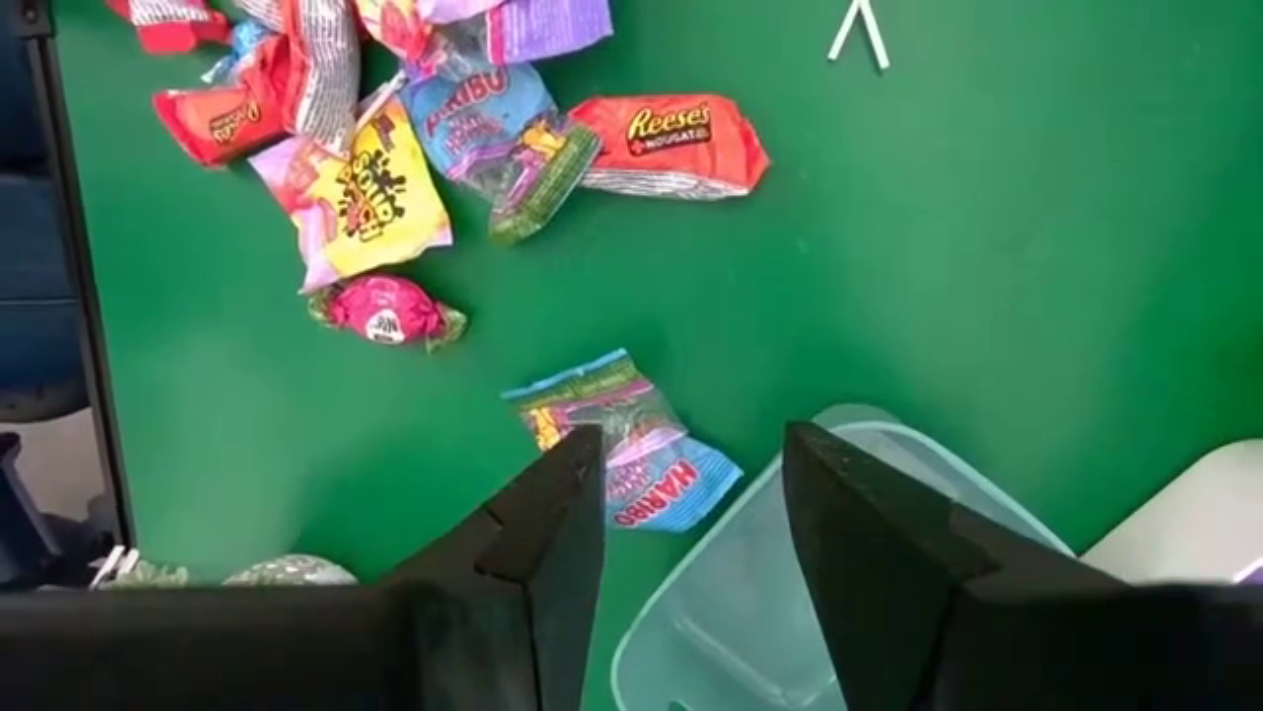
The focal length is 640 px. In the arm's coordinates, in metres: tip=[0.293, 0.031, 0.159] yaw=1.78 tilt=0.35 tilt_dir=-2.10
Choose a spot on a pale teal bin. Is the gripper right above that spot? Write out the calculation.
Pale teal bin: pixel (721, 650)
Where the gripper would land: (757, 351)
Offset right in the image: about -0.012 m
Offset up in the image: about -0.134 m
Image right, in the arm's axes = (cos(yaw), sin(yaw)) = (cos(1.78), sin(1.78)) = (-0.208, 0.978)
Image up, in the arm's axes = (-sin(yaw), cos(yaw)) = (-0.978, -0.208)
Move = offset right * image right + offset up * image up = -0.012 * (-0.208, 0.978) + (-0.134) * (-0.978, -0.208) = (0.134, 0.016) m
Goal = tip + move = (0.293, 0.031) + (0.134, 0.016) = (0.427, 0.047) m
Length of the move = sqrt(0.134^2 + 0.016^2) = 0.135 m
Lined up (within 0.02 m)? 0.135 >= 0.02, so no
